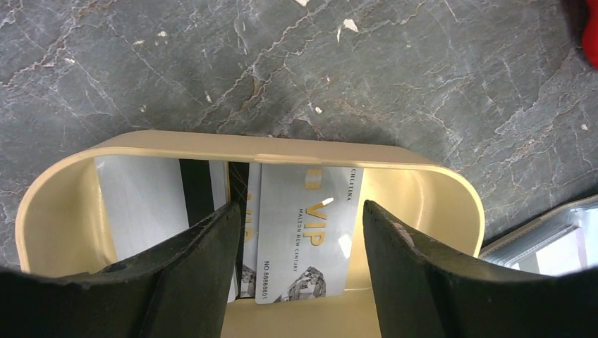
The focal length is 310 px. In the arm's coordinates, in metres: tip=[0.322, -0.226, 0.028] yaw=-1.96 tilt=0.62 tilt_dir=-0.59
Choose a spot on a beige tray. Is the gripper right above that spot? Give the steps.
Beige tray: at (424, 193)
Going straight down, the gripper lands at: (298, 204)
Gap right in the picture ≈ 0.072 m
Gap up in the picture ≈ -0.002 m
Picture right, in the arm's axes = (cos(yaw), sin(yaw)) = (cos(-1.96), sin(-1.96)) = (-0.379, -0.925)
Picture up, in the arm's axes = (-sin(yaw), cos(yaw)) = (0.925, -0.379)
Move = gap right · picture right + gap up · picture up = 0.072 · (-0.379, -0.925) + (-0.002) · (0.925, -0.379) = (-0.029, -0.066) m
Goal = tip + move = (0.322, -0.226) + (-0.029, -0.066) = (0.293, -0.292) m
Distance to move = √((-0.029)² + (-0.066)²) = 0.072 m
Lined up (within 0.02 m)? 0.072 ≥ 0.02, so no
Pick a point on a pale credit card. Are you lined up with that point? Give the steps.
Pale credit card: at (310, 193)
Going straight down, the gripper lands at: (298, 204)
Gap right in the picture ≈ 0.005 m
Gap up in the picture ≈ 0.005 m
Picture right, in the arm's axes = (cos(yaw), sin(yaw)) = (cos(-1.96), sin(-1.96)) = (-0.379, -0.925)
Picture up, in the arm's axes = (-sin(yaw), cos(yaw)) = (0.925, -0.379)
Move = gap right · picture right + gap up · picture up = 0.005 · (-0.379, -0.925) + 0.005 · (0.925, -0.379) = (0.003, -0.007) m
Goal = tip + move = (0.322, -0.226) + (0.003, -0.007) = (0.325, -0.233) m
Distance to move = √(0.003² + (-0.007)²) = 0.008 m
Lined up (within 0.02 m)? 0.008 < 0.02, so yes
